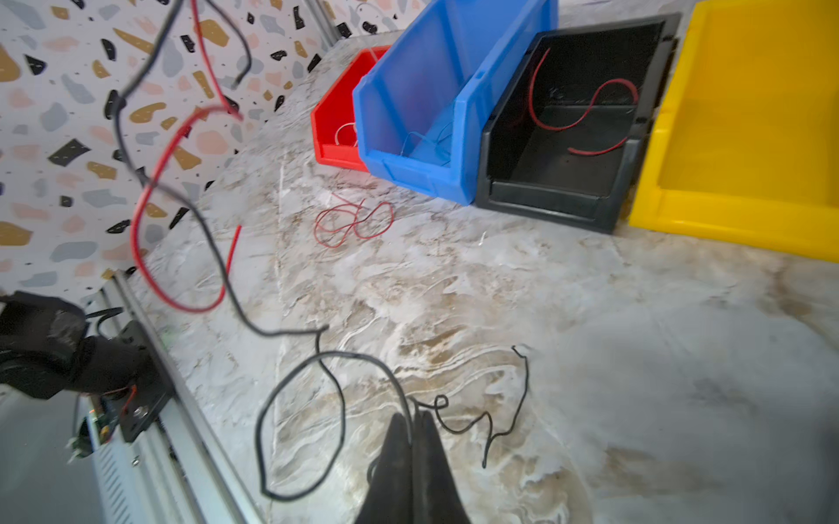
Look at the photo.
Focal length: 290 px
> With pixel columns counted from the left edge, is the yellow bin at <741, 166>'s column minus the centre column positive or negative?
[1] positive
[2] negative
1
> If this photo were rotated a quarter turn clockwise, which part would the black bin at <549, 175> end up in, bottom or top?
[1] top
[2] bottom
2
